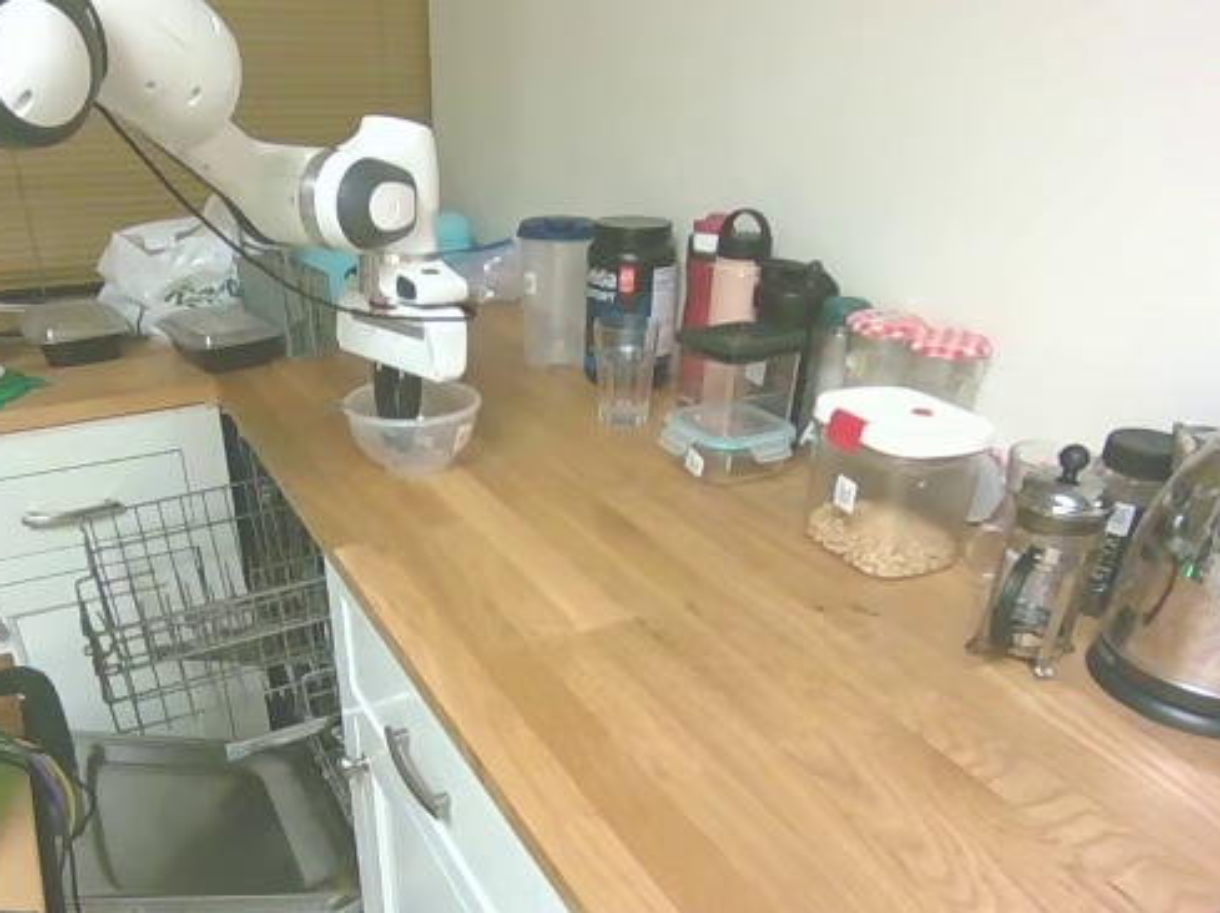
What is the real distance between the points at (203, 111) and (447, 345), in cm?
34.1
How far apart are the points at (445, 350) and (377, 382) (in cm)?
13.7
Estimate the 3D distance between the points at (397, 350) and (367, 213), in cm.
17.5
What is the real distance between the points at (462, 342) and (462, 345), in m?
0.003
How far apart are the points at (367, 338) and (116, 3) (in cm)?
47.6
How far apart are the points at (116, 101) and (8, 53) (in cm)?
16.7
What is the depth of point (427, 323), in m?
1.01
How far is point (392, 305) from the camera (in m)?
1.05
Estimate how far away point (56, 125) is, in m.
0.59
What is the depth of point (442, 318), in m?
1.01
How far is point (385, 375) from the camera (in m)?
1.11
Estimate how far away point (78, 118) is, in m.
0.61
